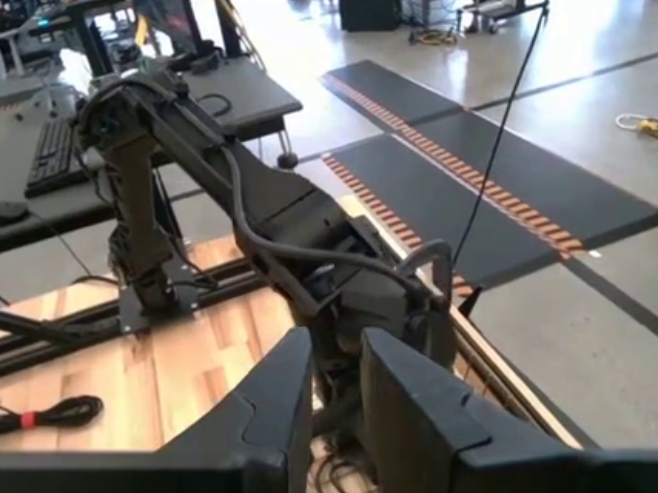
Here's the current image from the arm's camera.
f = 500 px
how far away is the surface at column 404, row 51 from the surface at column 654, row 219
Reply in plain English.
The surface at column 654, row 219 and the surface at column 404, row 51 sit about 2.8 meters from each other.
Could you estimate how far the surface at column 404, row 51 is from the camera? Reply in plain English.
From the viewpoint of this photo, the surface at column 404, row 51 is 4.4 meters away.
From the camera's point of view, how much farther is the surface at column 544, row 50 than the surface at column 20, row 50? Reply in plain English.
Along the viewing axis, the surface at column 544, row 50 lies beyond the surface at column 20, row 50 by 0.6 meters.
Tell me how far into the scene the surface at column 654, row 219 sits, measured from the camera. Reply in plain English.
The distance from the camera to the surface at column 654, row 219 is 2.2 meters.
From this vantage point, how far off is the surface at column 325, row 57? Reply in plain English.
The depth at the surface at column 325, row 57 is 4.6 meters.
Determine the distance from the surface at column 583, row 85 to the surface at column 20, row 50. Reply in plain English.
distance from the surface at column 583, row 85 to the surface at column 20, row 50 is roughly 3.8 meters
